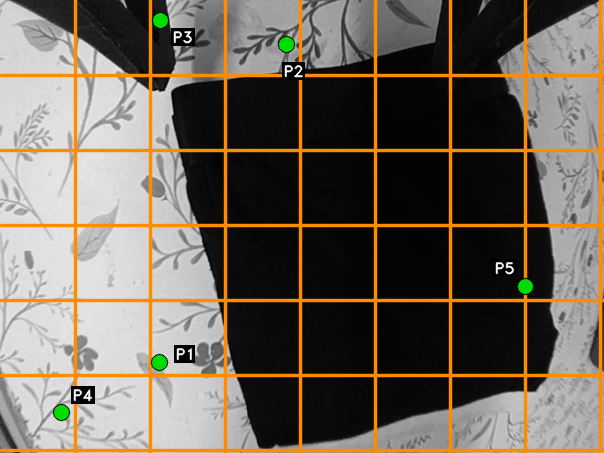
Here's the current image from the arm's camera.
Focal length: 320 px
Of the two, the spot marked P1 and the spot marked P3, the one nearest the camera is the spot marked P3.
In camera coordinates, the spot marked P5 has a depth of 16 cm.
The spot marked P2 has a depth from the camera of 12 cm.
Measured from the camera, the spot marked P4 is 12 cm away.
